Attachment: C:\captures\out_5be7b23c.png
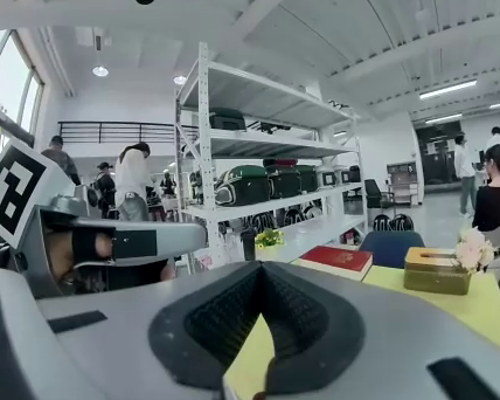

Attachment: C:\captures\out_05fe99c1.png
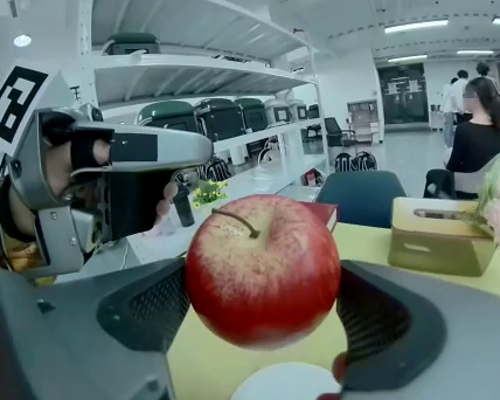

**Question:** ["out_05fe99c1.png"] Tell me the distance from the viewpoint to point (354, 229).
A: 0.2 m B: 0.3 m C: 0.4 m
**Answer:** C

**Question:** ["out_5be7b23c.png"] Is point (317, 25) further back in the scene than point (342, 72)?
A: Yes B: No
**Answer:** B

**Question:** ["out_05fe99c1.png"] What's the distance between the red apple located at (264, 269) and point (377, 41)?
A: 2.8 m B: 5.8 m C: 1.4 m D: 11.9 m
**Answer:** B

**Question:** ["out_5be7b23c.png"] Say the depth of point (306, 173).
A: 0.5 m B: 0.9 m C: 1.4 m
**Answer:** C

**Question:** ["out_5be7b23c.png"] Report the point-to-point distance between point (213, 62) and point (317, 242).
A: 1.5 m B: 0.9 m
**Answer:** A

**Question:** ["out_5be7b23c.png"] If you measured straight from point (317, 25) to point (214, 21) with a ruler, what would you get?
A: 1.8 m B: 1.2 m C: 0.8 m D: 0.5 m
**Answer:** B

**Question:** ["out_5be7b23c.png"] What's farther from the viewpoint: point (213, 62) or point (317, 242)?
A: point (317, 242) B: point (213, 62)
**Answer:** A

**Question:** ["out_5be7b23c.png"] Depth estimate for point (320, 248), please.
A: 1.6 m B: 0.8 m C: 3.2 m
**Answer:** B

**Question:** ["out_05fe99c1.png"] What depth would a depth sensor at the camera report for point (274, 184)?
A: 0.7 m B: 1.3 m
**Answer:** B

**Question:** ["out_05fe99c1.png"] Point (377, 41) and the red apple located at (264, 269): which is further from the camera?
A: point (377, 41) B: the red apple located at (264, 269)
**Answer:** A

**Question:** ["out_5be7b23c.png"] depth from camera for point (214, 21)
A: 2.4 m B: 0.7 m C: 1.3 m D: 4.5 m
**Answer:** C

